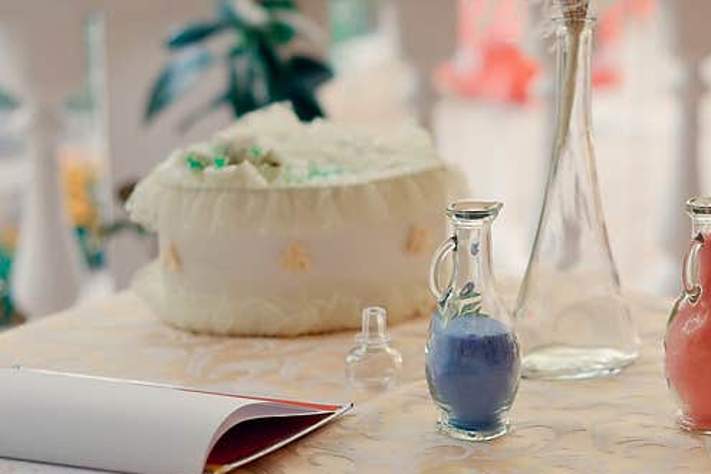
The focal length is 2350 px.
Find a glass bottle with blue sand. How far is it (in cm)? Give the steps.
Location: (471, 331)
Edges: (466, 201), (474, 440)
Apparent size = sqrt((474 - 466)**2 + (440 - 201)**2) = 239 px
Actual size ~ 14.0 cm
Distance = focal length * actual size / apparent size = 2350 * 14.0 / 239 = 137.7 cm
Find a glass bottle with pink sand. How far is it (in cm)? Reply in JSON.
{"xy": [710, 329], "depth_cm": 140.0}
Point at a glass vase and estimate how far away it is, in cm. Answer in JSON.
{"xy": [573, 223], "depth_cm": 152.0}
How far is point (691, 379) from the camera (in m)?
1.409
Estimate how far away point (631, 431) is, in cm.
142.1
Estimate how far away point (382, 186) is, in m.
1.625
